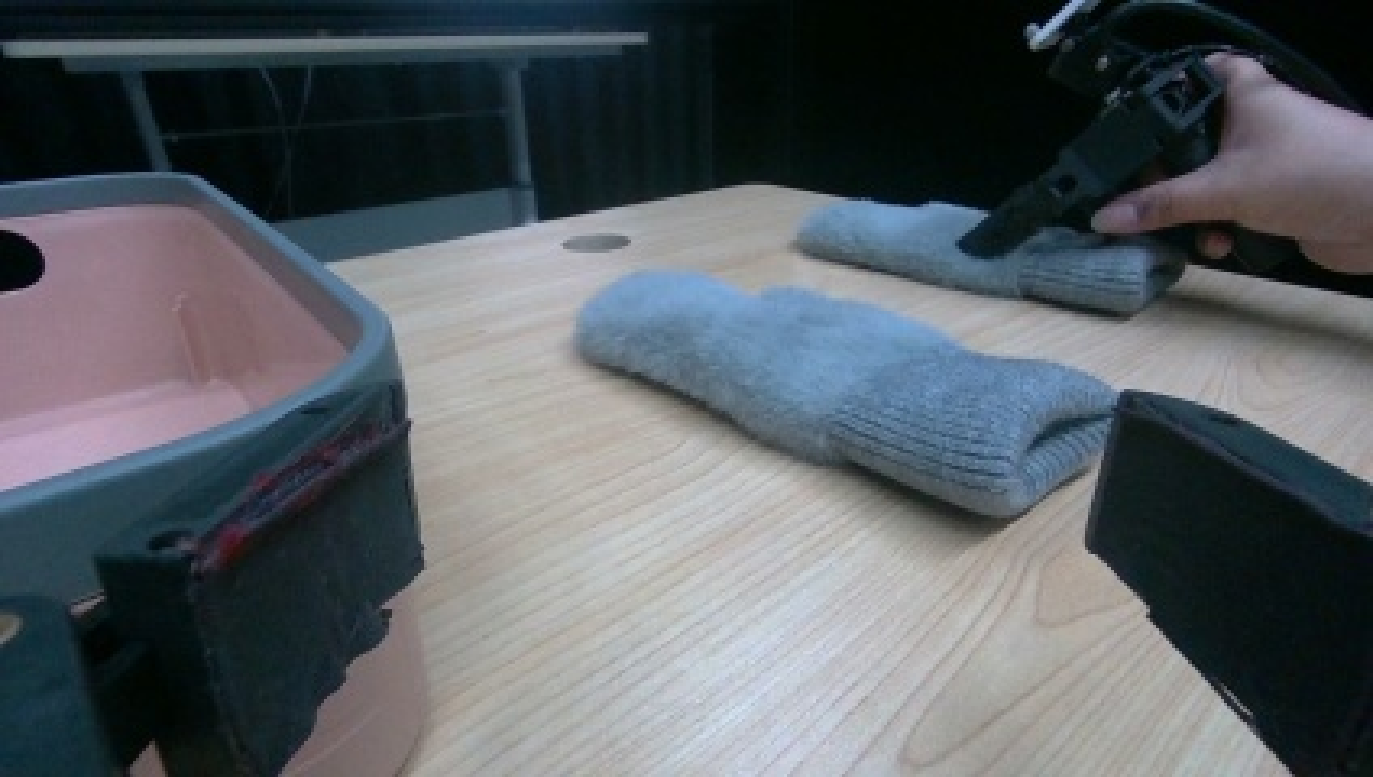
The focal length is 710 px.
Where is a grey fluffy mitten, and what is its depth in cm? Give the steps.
Pixel: (1073, 267)
Edges: (803, 221), (1174, 284)
Size in pixels = sqrt((1174 - 803)^2 + (284 - 221)^2) = 376 px
Actual size: about 21.4 cm
Depth = focal length * actual size / size in pixels = 710 * 21.4 / 376 = 40.4 cm
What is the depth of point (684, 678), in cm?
16.4
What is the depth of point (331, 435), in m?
0.07
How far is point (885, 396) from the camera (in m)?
0.23
